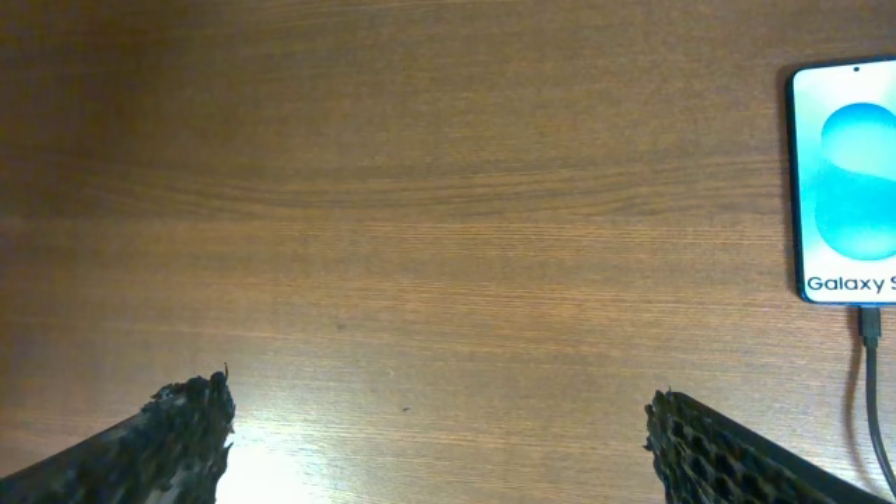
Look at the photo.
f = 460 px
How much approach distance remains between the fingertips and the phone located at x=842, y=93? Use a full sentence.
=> The axial distance from the jaws to the phone located at x=842, y=93 is 24.4 cm.
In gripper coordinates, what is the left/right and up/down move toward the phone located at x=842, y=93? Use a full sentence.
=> The alignment correction needed for the phone located at x=842, y=93 in the gripper's frame is 26.1 cm right and 3.6 cm up.
